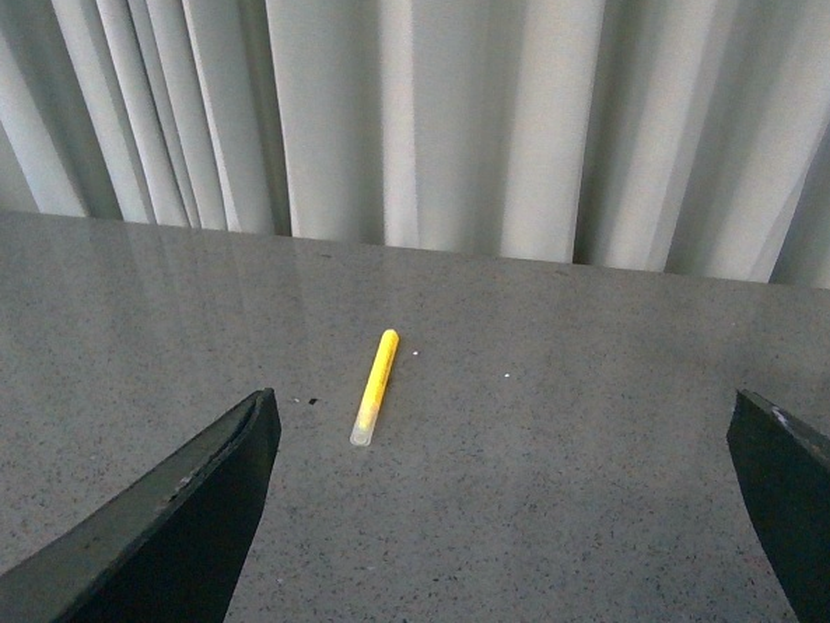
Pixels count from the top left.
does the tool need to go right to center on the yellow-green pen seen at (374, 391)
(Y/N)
N
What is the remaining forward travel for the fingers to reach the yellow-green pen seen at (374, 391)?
Approximately 274 mm
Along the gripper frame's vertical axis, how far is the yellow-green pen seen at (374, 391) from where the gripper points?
223 mm down
